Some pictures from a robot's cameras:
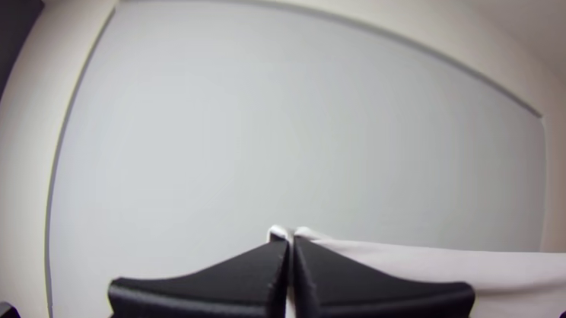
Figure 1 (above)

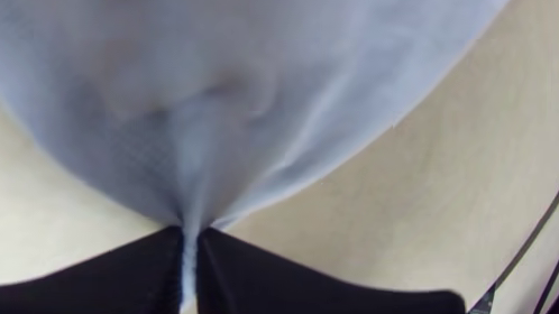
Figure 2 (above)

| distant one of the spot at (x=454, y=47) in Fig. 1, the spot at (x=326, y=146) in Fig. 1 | the spot at (x=454, y=47) in Fig. 1 |
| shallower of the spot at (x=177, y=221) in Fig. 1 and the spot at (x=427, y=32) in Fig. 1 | the spot at (x=177, y=221) in Fig. 1 |
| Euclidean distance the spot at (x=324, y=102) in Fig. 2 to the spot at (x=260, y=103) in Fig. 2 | 0.022 m |
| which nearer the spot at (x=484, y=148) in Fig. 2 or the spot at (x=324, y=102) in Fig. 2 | the spot at (x=324, y=102) in Fig. 2 |
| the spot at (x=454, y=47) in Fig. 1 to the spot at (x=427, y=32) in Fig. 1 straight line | 0.131 m |
